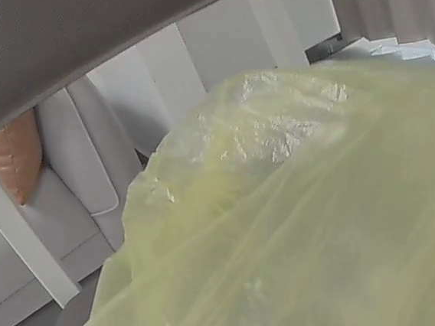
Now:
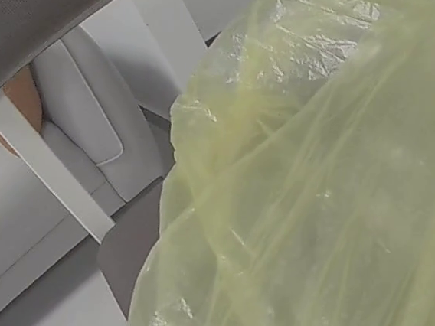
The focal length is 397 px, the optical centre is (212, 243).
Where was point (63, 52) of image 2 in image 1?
[65, 99]
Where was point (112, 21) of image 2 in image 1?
[116, 73]
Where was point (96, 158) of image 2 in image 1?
[92, 208]
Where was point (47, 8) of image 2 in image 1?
[24, 76]
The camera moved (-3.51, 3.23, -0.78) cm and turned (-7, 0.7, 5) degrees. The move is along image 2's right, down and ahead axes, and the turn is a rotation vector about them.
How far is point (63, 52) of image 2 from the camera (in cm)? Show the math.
In image 1: (65, 99)
Lens distortion: too large to triangulate
Depth: about 76.6 cm
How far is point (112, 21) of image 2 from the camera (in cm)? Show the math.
In image 1: (116, 73)
Lens distortion: too large to triangulate
Depth: about 99.6 cm
